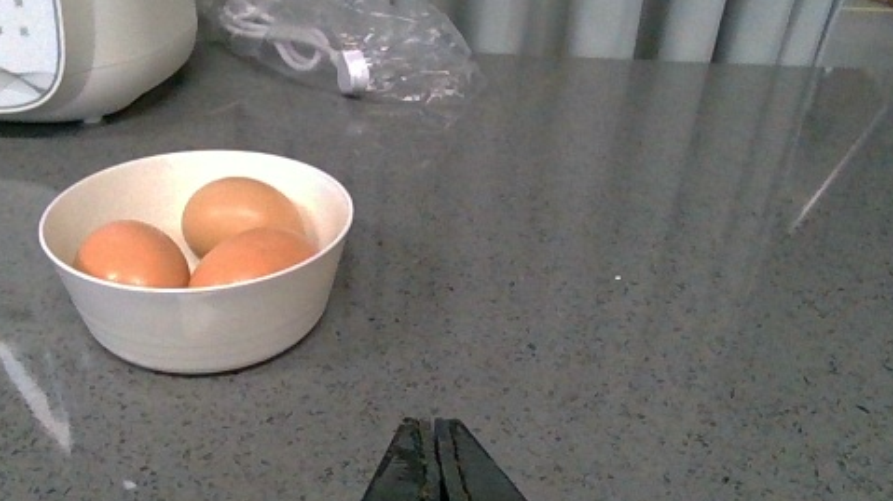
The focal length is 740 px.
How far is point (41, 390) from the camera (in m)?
0.267
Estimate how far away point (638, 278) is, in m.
0.342
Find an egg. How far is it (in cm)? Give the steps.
Pixel: (125, 250)
Endpoints: (81, 244), (186, 261)
Apparent size = √((186 − 81)² + (261 − 244)²) = 106 px
True size ≈ 3.9 cm
Depth = focal length × true size / apparent size = 740 × 3.9 / 106 = 27.2 cm
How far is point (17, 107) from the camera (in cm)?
44.9
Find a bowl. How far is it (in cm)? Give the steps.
Pixel: (217, 328)
Endpoints: (56, 268), (339, 256)
Apparent size = √((339 − 56)² + (268 − 256)²) = 283 px
True size ≈ 9.7 cm
Depth = focal length × true size / apparent size = 740 × 9.7 / 283 = 25.4 cm
